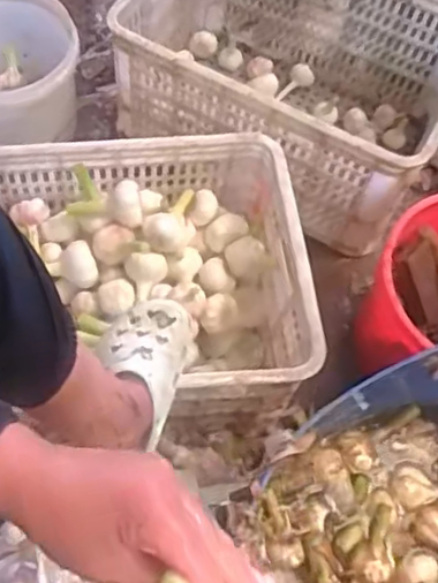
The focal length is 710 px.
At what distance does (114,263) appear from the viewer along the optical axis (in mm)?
1042

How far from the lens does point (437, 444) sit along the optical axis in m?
0.90

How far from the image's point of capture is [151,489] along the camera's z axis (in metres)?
0.35

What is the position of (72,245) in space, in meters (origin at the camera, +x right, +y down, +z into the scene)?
(-0.215, -0.067, 1.025)

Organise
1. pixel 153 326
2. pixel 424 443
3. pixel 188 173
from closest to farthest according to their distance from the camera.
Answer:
pixel 153 326 → pixel 424 443 → pixel 188 173

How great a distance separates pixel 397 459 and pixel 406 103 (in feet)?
2.43

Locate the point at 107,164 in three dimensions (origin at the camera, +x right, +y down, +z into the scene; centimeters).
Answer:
(-15.9, -18.2, 100.1)

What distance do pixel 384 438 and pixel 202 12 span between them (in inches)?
35.51

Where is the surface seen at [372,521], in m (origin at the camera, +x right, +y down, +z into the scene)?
(0.172, 0.261, 0.863)

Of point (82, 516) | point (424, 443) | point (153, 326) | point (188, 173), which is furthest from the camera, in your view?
point (188, 173)

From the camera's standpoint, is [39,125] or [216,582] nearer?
[216,582]

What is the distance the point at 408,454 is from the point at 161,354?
323 millimetres

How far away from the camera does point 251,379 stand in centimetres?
85.4

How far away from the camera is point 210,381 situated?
85.3 centimetres

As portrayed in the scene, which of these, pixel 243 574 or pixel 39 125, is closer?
pixel 243 574

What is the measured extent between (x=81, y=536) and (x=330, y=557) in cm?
54.9

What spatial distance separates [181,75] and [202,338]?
0.40 meters

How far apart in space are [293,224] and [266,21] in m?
0.58

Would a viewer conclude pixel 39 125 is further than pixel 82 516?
Yes

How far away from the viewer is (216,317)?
103.3 cm

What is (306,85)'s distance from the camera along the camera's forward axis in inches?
55.02

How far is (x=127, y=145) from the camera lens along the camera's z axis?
98.1cm

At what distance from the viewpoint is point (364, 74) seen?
1366mm
